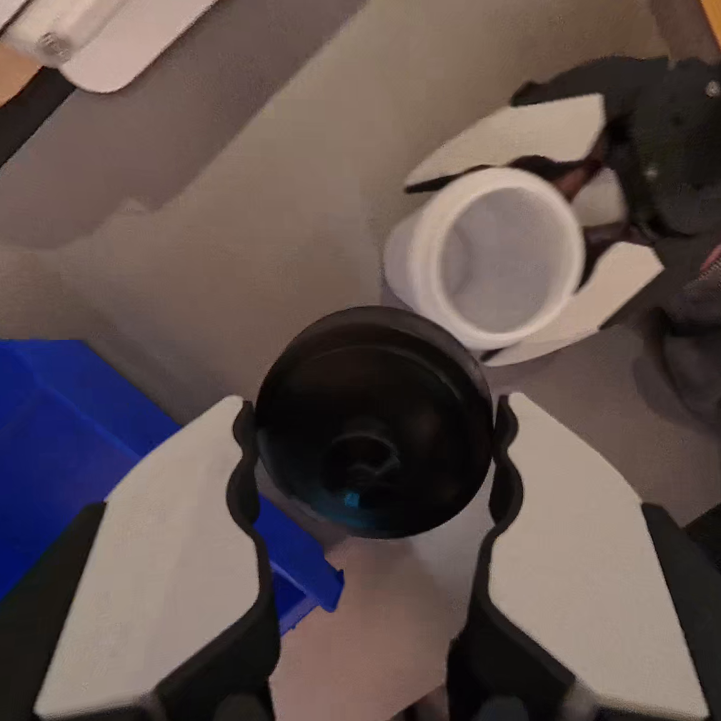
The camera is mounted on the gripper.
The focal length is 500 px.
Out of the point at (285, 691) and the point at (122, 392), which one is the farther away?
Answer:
In this photo, of the point at (285, 691) and the point at (122, 392), the more distant one is the point at (285, 691).
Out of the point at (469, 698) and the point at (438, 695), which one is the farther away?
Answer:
In this photo, of the point at (469, 698) and the point at (438, 695), the more distant one is the point at (438, 695).
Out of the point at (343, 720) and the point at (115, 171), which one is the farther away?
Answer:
In this photo, of the point at (343, 720) and the point at (115, 171), the more distant one is the point at (343, 720).
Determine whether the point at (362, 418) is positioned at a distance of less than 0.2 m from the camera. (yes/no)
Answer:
yes
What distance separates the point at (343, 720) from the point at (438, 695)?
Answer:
The distance from the point at (343, 720) to the point at (438, 695) is 0.939 m.
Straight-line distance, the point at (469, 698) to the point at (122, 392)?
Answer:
Between the point at (469, 698) and the point at (122, 392), the distance is 0.441 m.
